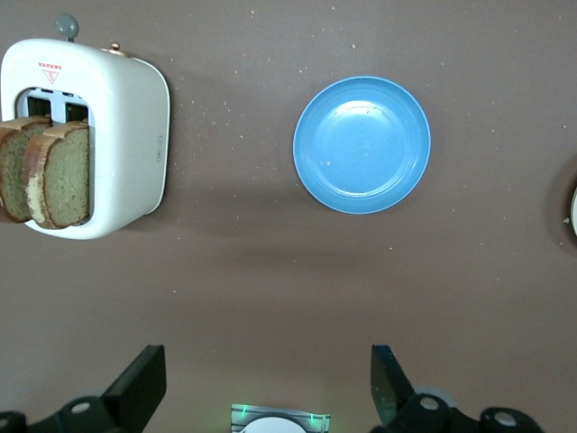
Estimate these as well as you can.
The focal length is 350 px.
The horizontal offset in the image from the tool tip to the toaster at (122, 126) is 182 millimetres left.
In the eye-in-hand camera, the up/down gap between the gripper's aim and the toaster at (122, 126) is 147 millimetres up.
